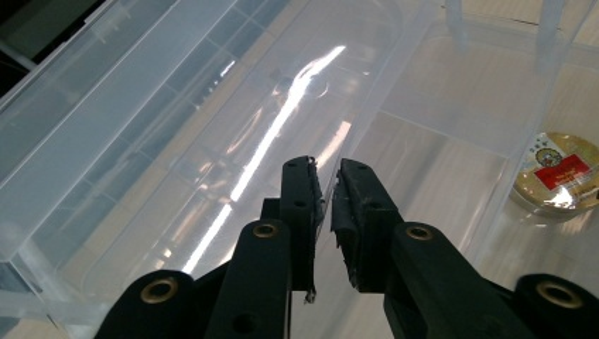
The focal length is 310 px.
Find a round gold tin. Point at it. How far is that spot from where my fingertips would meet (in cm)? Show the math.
Where the fingertips would meet: pixel (325, 189), depth ≈ 11.4 cm
Round gold tin: pixel (555, 187), depth ≈ 24.3 cm
Ahead = object depth - fingertip depth = 24.3 - 11.4 = 12.9 cm
Right of the fingertips ≈ 19.5 cm
Down from the fingertips ≈ 0.7 cm
Distance = √(ahead² + right² + down²) = √(12.9² + 19.5² + 0.7²) = 23.4 cm
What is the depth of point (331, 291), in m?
0.274
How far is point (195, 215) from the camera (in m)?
0.299
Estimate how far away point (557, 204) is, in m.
0.239
